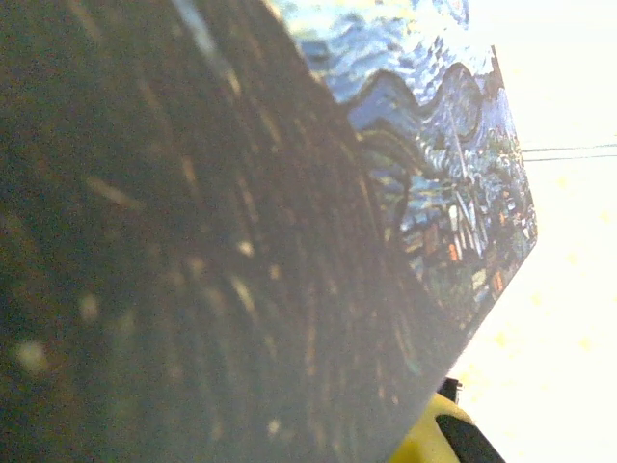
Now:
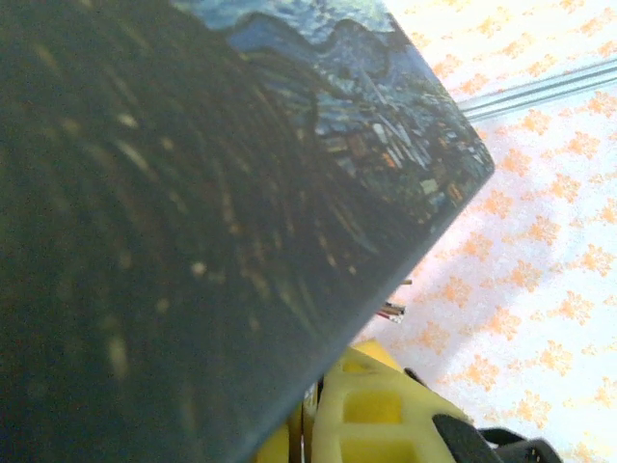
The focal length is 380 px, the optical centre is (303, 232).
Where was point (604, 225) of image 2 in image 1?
out of view
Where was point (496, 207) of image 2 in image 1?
[577, 262]
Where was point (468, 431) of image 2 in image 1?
on the gripper
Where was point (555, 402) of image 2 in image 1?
out of view
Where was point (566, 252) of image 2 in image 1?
out of view
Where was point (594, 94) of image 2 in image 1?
out of view
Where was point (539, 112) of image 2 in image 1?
out of view
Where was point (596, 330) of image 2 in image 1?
out of view
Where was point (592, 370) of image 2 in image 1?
out of view
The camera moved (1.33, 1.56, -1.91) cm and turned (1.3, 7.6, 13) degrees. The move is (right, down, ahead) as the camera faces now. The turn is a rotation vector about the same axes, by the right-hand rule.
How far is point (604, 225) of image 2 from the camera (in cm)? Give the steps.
Match in image 1: out of view, so can't triangulate
Depth by eye ≈ 67.3 cm
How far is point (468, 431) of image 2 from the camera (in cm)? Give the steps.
Match in image 1: it moves with the camera, so can't triangulate
Depth by eye ≈ 5.8 cm
